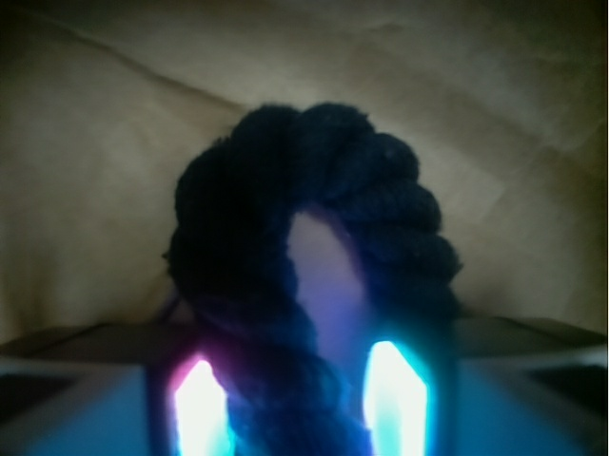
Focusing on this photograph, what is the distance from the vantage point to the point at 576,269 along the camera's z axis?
0.214 feet

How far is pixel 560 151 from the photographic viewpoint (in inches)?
2.39

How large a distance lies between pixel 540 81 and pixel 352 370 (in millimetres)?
70

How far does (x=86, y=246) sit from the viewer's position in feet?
0.197

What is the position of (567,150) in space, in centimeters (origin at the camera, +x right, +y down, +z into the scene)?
(5.9, -1.7, 6.1)

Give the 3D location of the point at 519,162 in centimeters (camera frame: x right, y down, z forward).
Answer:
(4.7, -1.4, 6.1)

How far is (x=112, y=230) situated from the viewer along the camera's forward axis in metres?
0.060

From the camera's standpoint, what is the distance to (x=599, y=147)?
0.199 ft

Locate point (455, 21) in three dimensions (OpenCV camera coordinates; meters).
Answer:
(0.031, -0.039, 0.055)

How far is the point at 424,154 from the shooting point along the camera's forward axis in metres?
0.062

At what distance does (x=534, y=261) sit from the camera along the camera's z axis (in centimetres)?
6.4

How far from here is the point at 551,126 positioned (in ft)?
0.195

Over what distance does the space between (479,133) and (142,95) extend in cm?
6.7

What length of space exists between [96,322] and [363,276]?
0.181ft

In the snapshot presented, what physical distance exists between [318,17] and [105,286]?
6.7 centimetres

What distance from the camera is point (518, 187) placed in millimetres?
62

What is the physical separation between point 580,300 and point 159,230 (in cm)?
9.5

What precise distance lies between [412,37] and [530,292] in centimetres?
5.9
